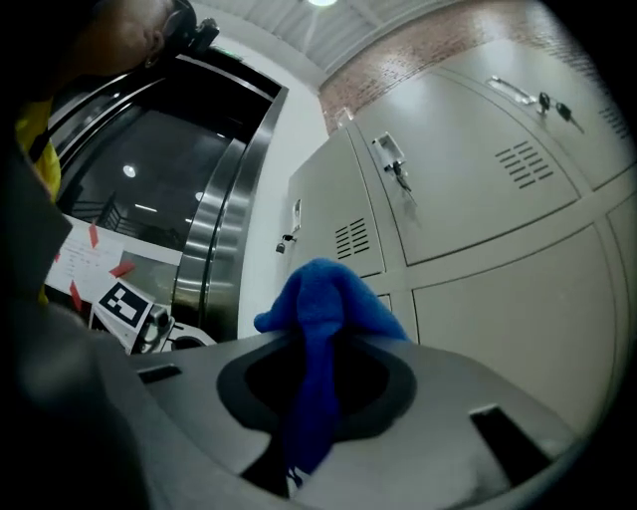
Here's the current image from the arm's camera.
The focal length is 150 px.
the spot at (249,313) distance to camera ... 0.343m
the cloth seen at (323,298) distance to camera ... 0.093m
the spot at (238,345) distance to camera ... 0.066m
